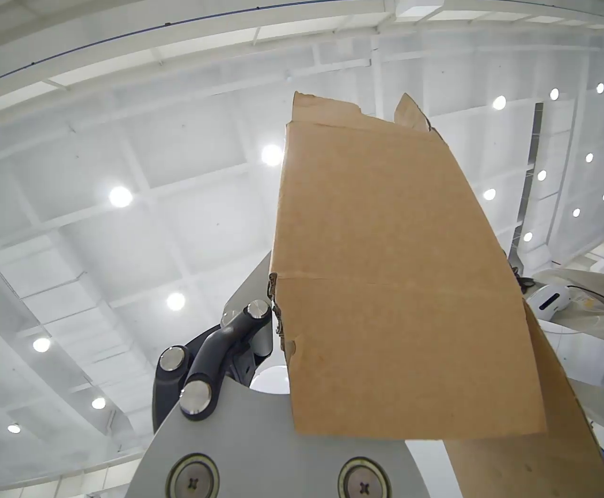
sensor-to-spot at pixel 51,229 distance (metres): 3.3
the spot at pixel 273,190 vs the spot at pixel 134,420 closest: spot at pixel 273,190
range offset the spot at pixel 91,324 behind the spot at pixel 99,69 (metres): 1.4
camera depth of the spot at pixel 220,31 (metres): 2.5
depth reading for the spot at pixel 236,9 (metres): 2.4
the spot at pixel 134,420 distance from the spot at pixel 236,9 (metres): 8.0
